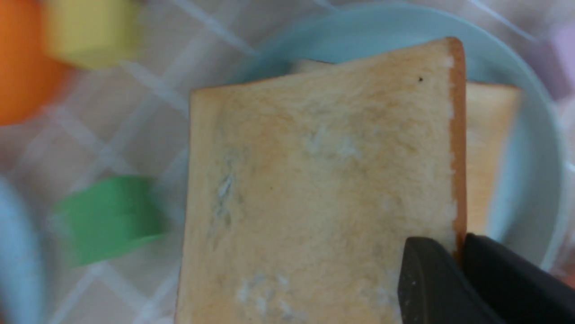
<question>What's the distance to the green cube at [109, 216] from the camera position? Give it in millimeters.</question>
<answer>213 mm.</answer>
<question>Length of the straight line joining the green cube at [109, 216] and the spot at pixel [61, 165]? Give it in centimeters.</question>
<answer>7.9 cm.</answer>
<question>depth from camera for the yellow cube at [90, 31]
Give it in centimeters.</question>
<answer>22.7 cm.</answer>
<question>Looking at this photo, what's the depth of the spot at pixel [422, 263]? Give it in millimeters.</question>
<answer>99 mm.</answer>
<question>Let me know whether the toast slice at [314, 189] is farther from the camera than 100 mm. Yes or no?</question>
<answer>Yes.</answer>
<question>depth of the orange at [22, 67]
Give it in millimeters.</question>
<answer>222 mm.</answer>
